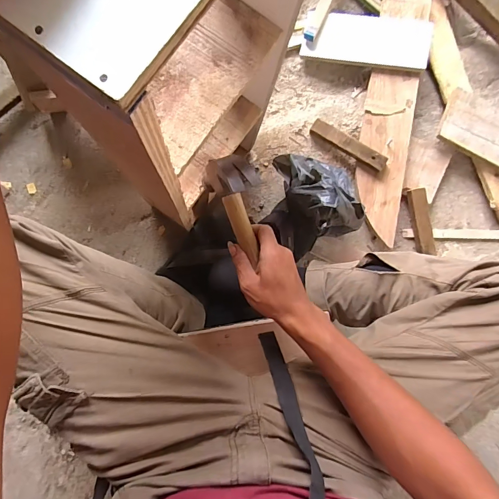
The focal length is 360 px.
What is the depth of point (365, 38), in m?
0.769
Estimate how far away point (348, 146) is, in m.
0.754
